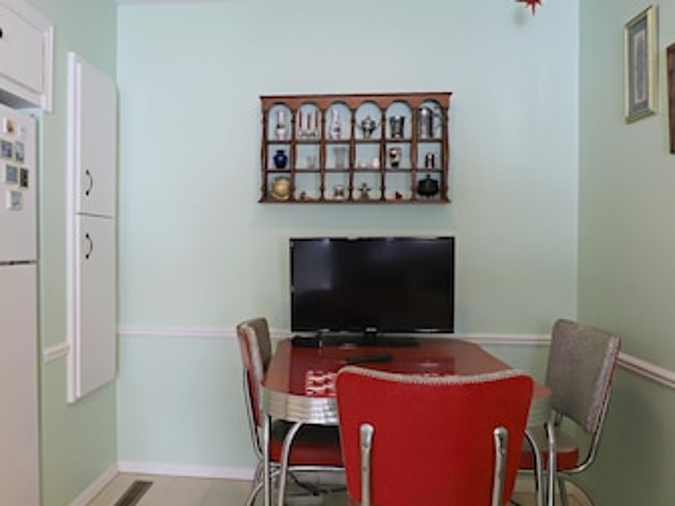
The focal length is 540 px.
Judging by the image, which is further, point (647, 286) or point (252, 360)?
point (647, 286)

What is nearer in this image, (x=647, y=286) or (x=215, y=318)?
(x=647, y=286)

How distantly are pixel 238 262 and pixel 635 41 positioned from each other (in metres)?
2.16

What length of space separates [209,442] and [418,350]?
1373 mm

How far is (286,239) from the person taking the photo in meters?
3.08

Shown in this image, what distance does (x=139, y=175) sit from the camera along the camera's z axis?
120 inches

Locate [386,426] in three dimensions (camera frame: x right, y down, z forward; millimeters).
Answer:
(121, 470, 1513)

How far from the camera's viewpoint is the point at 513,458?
1.59 m

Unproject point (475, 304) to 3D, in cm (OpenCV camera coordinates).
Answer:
(73, 28, 313)

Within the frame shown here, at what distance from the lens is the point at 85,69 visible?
8.39ft

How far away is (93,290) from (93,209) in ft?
1.36

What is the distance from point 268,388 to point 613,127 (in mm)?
2074

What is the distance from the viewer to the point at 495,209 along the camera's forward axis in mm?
3118

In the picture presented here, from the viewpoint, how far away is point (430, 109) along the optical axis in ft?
9.94

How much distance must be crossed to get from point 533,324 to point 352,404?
1.90 metres

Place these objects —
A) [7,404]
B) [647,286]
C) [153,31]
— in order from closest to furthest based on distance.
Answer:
[7,404] → [647,286] → [153,31]

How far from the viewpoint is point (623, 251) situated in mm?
2654

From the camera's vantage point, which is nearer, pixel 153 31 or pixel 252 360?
pixel 252 360

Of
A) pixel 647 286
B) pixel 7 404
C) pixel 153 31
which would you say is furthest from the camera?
pixel 153 31

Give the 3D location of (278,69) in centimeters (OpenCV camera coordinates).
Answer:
(-35, -105, 306)

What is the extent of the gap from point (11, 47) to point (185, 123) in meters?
1.13

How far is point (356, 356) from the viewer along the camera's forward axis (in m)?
2.41

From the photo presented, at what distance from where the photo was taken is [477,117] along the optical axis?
310 centimetres
